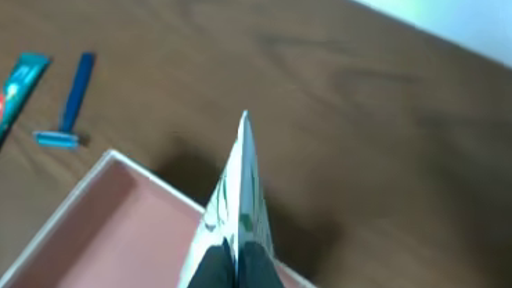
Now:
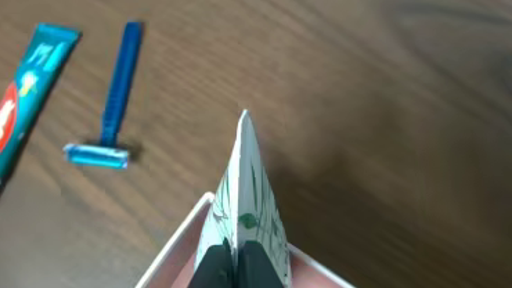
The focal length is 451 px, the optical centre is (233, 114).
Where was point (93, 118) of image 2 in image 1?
[55, 116]
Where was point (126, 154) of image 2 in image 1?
[77, 138]
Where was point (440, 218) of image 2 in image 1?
[288, 182]
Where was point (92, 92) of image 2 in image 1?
[55, 98]
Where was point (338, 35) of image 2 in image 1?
[230, 61]
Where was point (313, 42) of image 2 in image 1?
[212, 66]
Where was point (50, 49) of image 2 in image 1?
[29, 69]
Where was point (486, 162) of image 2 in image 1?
[323, 146]
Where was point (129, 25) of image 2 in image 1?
[84, 55]
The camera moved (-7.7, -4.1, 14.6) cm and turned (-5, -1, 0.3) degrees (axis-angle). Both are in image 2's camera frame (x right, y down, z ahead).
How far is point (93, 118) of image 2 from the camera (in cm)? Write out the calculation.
Match in image 1: (55, 116)
Lens distortion: small
With the camera's turn undone = (55, 116) rotated by (5, 1, -0.3) degrees = (63, 78)
Shift in y = 78 - 118 = -40 px
Pixels from centre = 78 - 114 = -36 px
Depth = (focal length · move down - pixels from centre · move ahead) / shift = (451 · (-4.1) - (-36) · 14.6) / (-40) = (-1849.1 - (-525.6)) / (-40) = -1323.5 / (-40) = 33.1 cm
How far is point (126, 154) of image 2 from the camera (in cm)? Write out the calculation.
Match in image 1: (77, 138)
Lens distortion: small
With the camera's turn undone = (77, 138) rotated by (5, 1, -0.3) degrees = (86, 99)
Shift in y = 99 - 154 = -55 px
Pixels from centre = 99 - 114 = -15 px
Depth = (focal length · move down - pixels from centre · move ahead) / shift = (451 · (-4.1) - (-15) · 14.6) / (-55) = (-1849.1 - (-219)) / (-55) = -1630.1 / (-55) = 29.6 cm
